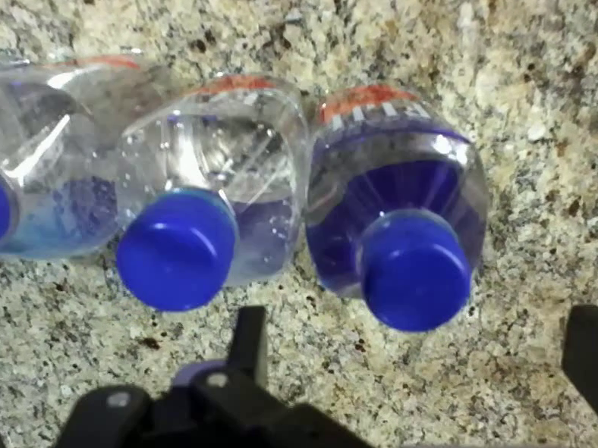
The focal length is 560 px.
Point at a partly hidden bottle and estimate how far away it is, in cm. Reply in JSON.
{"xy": [7, 192], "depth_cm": 15.9}
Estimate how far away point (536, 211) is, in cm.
32.9
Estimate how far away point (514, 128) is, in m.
0.309
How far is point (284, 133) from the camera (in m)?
0.195
